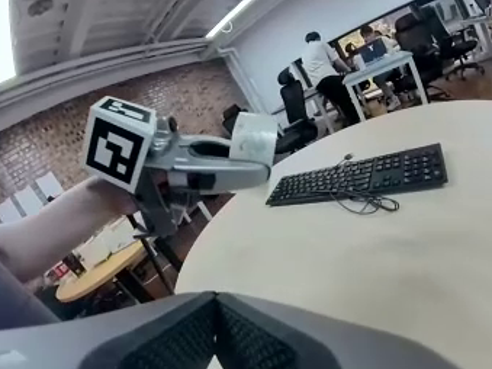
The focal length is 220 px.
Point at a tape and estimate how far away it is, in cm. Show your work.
Position in the image: (253, 128)
Endpoints: (231, 135), (274, 142)
Span in the image = √((274 − 231)² + (142 − 135)²) = 44 px
Actual span ≈ 4.7 cm
Depth = focal length × actual span ÷ span in the image = 220 × 4.7 ÷ 44 = 23.5 cm
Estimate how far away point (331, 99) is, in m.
2.460
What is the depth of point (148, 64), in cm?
306.4
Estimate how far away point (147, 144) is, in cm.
18.7
